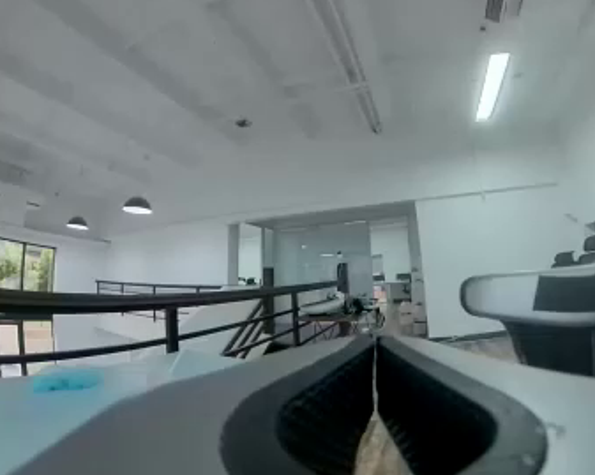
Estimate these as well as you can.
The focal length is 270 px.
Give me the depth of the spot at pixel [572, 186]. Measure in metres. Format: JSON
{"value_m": 2.71}

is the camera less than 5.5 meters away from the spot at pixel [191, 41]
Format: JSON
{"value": true}

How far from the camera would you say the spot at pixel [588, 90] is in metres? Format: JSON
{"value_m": 1.93}

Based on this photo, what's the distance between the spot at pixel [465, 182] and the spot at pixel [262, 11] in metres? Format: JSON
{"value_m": 3.67}

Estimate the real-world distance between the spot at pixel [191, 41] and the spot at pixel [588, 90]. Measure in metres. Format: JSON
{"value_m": 5.43}

